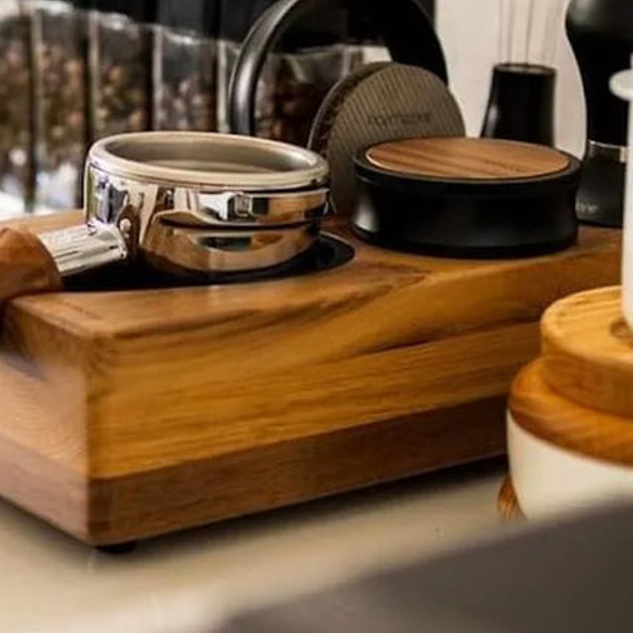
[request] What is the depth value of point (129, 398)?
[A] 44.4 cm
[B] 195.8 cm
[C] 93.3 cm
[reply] C
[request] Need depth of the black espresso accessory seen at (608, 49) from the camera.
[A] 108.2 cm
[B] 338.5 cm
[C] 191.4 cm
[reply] A
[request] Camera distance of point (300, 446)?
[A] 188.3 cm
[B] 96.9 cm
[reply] B
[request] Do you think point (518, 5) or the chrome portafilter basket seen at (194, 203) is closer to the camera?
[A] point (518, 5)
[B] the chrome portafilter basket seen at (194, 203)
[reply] B
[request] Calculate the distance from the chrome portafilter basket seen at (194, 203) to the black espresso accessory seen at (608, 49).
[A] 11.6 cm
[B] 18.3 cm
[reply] B
